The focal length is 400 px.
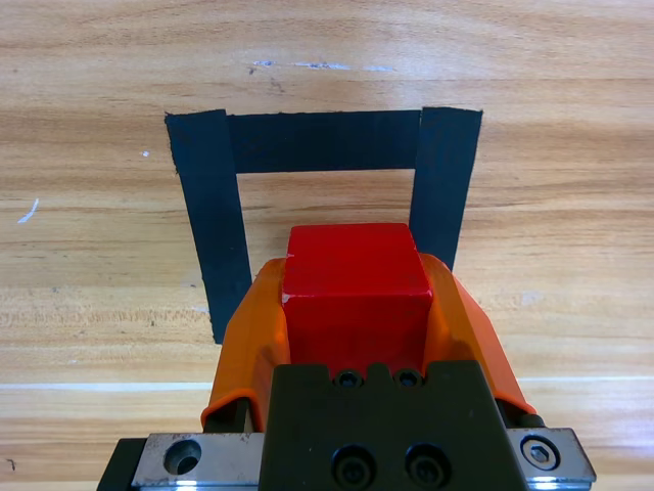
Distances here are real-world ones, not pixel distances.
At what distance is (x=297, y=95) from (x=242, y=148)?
1.01 inches

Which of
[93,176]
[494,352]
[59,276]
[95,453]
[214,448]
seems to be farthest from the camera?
[95,453]

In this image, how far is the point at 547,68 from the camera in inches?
4.79

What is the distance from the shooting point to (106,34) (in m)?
0.116

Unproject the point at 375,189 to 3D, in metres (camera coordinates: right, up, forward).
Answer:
(0.018, 0.021, 0.144)

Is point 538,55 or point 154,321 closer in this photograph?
point 538,55

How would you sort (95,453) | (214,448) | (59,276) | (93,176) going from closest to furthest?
(214,448), (93,176), (59,276), (95,453)

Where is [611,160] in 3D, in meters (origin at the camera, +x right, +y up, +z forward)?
(0.099, 0.031, 0.138)

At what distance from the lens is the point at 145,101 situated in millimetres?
127

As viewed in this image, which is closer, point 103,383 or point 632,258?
point 632,258

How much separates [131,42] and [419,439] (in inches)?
5.06

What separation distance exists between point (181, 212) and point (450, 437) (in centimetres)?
12.0

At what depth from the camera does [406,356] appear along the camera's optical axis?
12.1 centimetres

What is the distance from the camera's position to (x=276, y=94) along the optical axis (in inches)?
4.96

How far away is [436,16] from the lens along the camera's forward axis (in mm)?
114

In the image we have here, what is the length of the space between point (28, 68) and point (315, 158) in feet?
0.301

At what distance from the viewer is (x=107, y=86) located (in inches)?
4.89

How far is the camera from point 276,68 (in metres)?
0.122

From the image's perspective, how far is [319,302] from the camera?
0.358 feet

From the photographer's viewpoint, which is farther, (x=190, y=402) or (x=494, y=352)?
(x=190, y=402)

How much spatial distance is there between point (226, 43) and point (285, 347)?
8.9cm

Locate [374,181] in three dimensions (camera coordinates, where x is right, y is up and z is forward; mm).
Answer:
(17, 24, 142)
